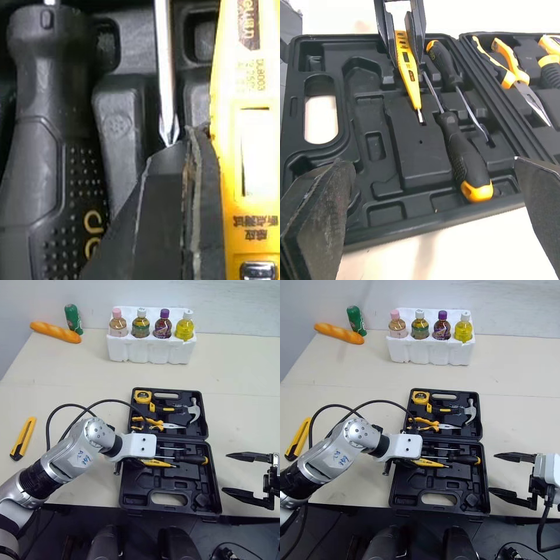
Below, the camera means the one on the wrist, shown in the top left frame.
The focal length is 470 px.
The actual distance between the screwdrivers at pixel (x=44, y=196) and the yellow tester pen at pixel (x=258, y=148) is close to four centimetres.
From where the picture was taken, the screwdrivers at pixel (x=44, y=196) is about ten centimetres away.
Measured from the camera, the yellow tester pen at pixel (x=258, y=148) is nine centimetres away.
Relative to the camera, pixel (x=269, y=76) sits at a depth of nine centimetres.
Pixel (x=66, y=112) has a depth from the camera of eleven centimetres.
